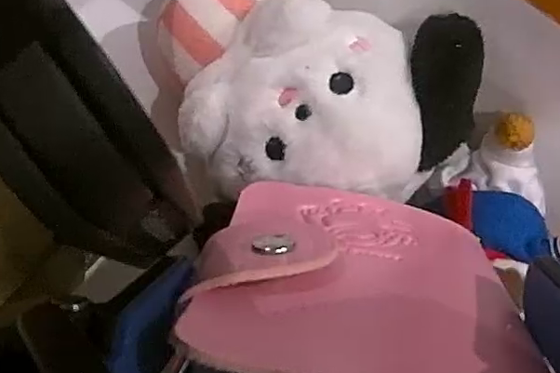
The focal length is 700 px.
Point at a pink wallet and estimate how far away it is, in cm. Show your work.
Location: (329, 290)
Opposite edges: (199, 269), (522, 322)
Size in the image = √((522 − 199)² + (322 − 269)²) = 327 px
Real size ≈ 6.2 cm
Distance from the camera = focal length × real size / size in the image = 700 × 6.2 / 327 = 13.3 cm
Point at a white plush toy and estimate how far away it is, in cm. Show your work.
Location: (299, 88)
Opposite edges: (180, 74), (469, 133)
Size in the image = √((469 − 180)² + (133 − 74)²) = 295 px
Real size ≈ 9.6 cm
Distance from the camera = focal length × real size / size in the image = 700 × 9.6 / 295 = 22.8 cm
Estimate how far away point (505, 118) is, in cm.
23.7
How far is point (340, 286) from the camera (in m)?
0.125
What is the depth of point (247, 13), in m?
0.224
